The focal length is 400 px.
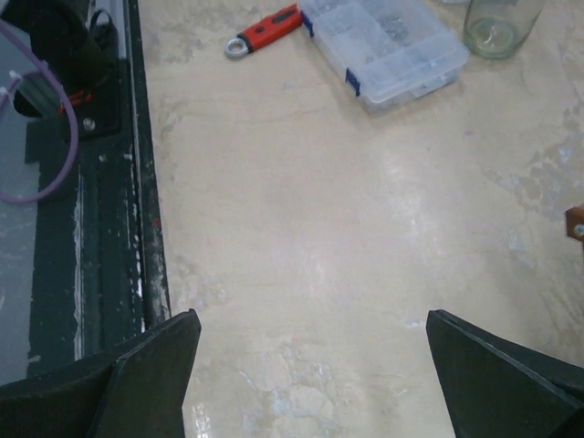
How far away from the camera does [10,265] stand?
0.44 m

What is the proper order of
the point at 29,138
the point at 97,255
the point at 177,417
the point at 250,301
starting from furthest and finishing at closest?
the point at 29,138, the point at 97,255, the point at 250,301, the point at 177,417

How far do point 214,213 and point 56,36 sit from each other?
25.2cm

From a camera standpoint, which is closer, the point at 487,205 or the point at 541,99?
the point at 487,205

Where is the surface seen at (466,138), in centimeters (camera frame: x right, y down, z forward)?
(20.6, -9.5, 45.4)

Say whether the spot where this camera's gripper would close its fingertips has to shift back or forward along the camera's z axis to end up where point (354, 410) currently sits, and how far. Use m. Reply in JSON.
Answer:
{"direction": "forward", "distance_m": 0.200}

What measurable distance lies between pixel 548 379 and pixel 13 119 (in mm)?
631

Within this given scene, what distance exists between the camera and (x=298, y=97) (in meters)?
0.51

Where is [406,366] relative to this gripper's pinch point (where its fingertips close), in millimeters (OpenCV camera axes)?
(98, 98, 210)

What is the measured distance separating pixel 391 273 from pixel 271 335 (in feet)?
0.44

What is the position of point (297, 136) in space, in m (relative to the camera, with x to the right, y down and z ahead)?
(0.007, -0.100, 0.481)

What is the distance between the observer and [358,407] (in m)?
0.35

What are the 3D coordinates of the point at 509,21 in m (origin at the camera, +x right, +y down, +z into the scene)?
(0.263, -0.239, 0.461)

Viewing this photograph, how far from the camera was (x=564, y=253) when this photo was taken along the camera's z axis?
0.38 meters

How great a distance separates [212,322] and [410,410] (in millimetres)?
202

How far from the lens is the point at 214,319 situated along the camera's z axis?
1.298 feet

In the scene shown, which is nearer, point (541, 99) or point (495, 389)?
point (495, 389)

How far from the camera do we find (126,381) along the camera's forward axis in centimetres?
9.1

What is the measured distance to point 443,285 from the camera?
38.3 cm

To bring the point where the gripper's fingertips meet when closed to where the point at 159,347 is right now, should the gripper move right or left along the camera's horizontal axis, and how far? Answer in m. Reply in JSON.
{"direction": "left", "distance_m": 0.044}

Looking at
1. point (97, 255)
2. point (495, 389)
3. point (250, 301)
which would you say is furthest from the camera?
point (97, 255)

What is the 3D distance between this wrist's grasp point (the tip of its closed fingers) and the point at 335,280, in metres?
0.26

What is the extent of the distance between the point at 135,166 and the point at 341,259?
10.64 inches

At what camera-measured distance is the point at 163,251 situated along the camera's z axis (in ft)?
1.43

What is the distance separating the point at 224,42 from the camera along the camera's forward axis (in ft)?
1.85

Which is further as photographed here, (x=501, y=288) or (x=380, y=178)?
(x=380, y=178)

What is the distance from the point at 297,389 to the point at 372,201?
0.679ft
